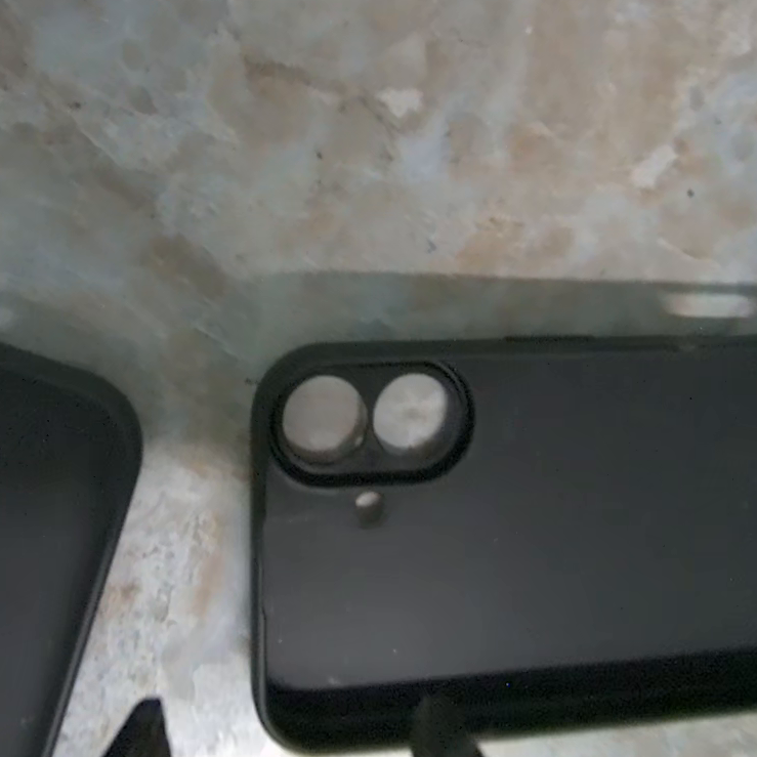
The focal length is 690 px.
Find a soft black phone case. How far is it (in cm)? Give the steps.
Location: (660, 544)
Edges: (603, 339), (613, 719)
Size in the image = √((613 − 603)² + (719 − 339)²) = 380 px
True size ≈ 7.5 cm
Distance = focal length × true size ÷ size in the image = 690 × 7.5 ÷ 380 = 13.6 cm
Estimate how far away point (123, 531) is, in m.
0.132
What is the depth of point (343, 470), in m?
0.134
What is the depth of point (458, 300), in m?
0.137
